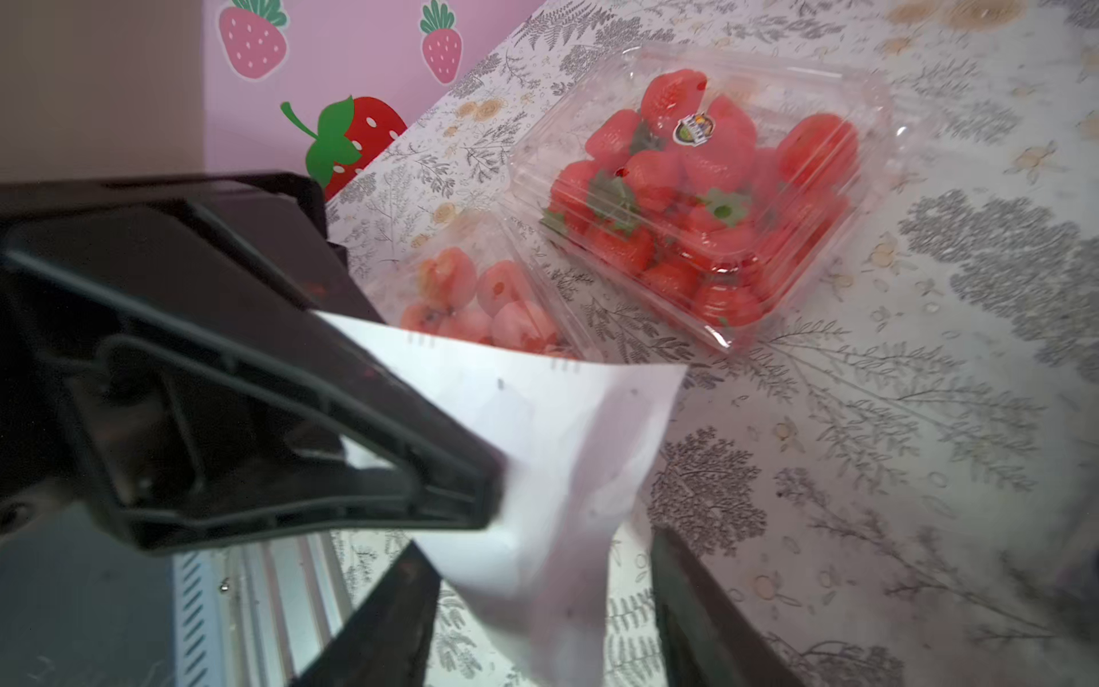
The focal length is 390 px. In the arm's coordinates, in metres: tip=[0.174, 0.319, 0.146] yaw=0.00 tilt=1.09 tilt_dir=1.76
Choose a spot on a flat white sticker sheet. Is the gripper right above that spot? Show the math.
Flat white sticker sheet: pixel (565, 429)
Going straight down, the gripper lands at: (545, 556)
Error right in the image ≈ 0.018 m
Error up in the image ≈ 0.012 m
Image right, in the arm's axes = (cos(yaw), sin(yaw)) = (cos(0.00), sin(0.00)) = (1.000, 0.000)
Image up, in the arm's axes = (-sin(yaw), cos(yaw)) = (0.000, 1.000)
Move = error right · image right + error up · image up = 0.018 · (1.000, 0.000) + 0.012 · (0.000, 1.000) = (0.018, 0.012) m
New position = tip + move = (0.174, 0.319) + (0.018, 0.012) = (0.192, 0.331) m
Distance to move = √(0.018² + 0.012²) = 0.022 m
Lined up (within 0.02 m)? 0.022 ≥ 0.02, so no
